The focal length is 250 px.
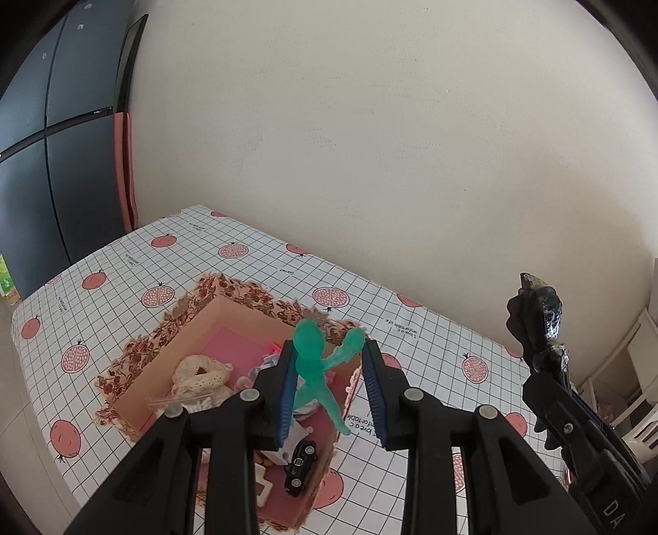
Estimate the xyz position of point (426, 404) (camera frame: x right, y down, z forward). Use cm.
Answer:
(3.2, 3.9, 7.1)

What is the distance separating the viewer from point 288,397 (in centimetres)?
8.7

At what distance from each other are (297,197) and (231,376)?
0.472m

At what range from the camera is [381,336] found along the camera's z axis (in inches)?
17.36

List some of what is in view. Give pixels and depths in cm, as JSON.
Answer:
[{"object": "tablecloth", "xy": [432, 350], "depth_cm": 43.4}, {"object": "toy car", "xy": [300, 469], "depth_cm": 21.7}]

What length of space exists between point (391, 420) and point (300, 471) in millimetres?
221

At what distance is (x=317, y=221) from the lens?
634 millimetres

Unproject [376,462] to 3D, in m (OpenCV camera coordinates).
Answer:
(0.062, 0.230, 0.262)

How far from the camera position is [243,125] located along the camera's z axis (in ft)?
1.952

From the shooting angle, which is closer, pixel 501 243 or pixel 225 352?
pixel 225 352

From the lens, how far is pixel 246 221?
0.755m

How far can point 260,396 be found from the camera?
7.8cm

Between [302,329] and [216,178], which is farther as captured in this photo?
[216,178]

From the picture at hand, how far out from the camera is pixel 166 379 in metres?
0.266

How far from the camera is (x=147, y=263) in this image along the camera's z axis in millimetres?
471

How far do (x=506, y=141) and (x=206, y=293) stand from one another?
582mm

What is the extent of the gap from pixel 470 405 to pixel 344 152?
56.8 cm
